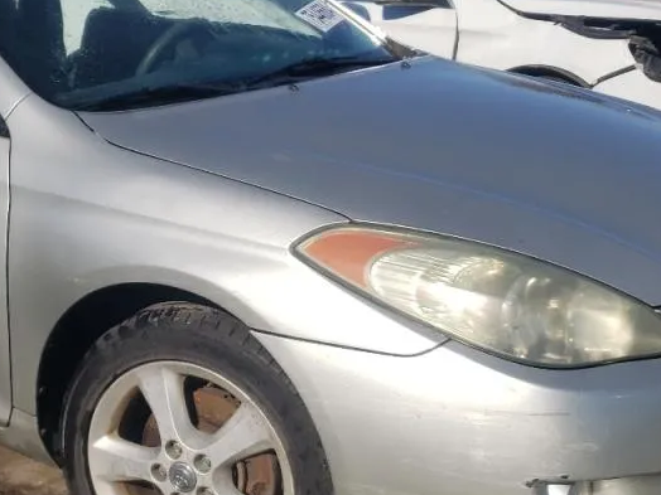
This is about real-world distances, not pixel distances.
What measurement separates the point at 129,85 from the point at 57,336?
0.71m

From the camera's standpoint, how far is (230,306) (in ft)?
8.90

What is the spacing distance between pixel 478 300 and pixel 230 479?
2.29ft

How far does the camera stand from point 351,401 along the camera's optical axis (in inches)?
102

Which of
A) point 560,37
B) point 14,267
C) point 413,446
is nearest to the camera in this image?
point 413,446

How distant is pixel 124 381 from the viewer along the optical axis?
292 centimetres

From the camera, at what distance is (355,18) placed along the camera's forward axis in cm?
436

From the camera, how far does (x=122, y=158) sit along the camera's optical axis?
2952 millimetres

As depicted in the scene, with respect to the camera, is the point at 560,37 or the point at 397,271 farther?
the point at 560,37

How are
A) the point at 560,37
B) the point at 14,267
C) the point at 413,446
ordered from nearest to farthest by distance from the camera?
the point at 413,446, the point at 14,267, the point at 560,37

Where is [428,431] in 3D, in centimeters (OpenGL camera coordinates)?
(19, -36, -255)

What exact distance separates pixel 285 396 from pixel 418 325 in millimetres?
321

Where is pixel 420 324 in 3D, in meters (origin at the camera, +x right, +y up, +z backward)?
(0.17, -0.15, -2.58)

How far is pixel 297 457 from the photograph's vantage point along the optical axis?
2705mm

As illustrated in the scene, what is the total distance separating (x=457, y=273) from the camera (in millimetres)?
2634

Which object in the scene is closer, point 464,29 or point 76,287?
point 76,287

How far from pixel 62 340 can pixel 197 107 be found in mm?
674

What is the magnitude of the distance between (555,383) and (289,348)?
52 cm

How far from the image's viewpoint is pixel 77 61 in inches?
132

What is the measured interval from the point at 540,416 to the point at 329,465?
1.44ft

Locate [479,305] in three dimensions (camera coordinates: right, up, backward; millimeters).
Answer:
(288, -114, -2603)

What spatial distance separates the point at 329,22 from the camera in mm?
4148

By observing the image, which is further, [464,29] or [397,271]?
[464,29]
